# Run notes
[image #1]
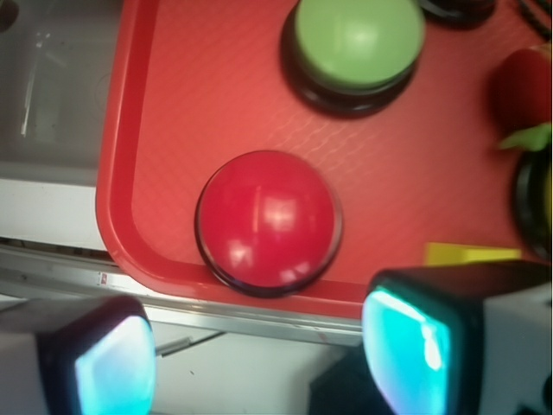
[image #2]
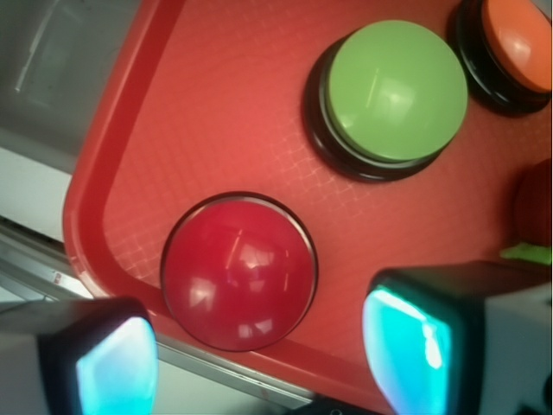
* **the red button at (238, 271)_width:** 7 centimetres
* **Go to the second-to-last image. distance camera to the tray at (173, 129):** 18 centimetres
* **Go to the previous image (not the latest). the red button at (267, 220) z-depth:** 14 centimetres
